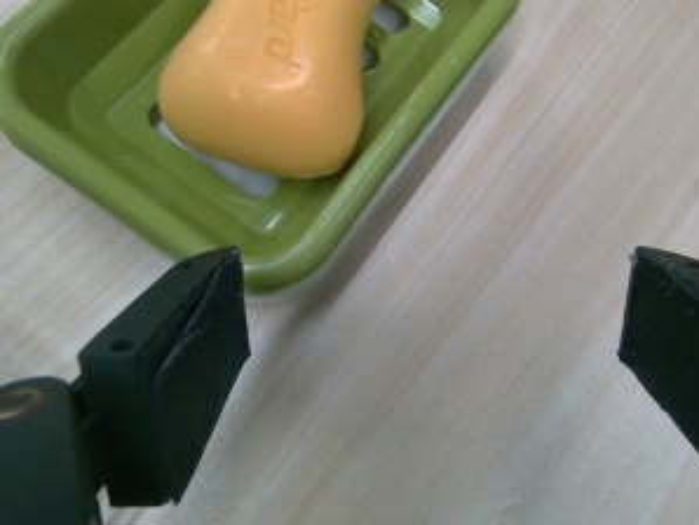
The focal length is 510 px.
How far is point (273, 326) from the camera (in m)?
0.15
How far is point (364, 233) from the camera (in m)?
0.16
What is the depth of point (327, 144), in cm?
12.5
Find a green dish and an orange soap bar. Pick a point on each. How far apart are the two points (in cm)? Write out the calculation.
Green dish: pixel (76, 59), depth ≈ 13.5 cm
Orange soap bar: pixel (261, 94), depth ≈ 12.0 cm
Difference in the image plane ≈ 5.5 cm
Depth difference = 13.5 - 12.0 = 1.5 cm
Distance = √(difference in the image plane² + depth difference²) = √(5.5² + 1.5²) = 5.7 cm
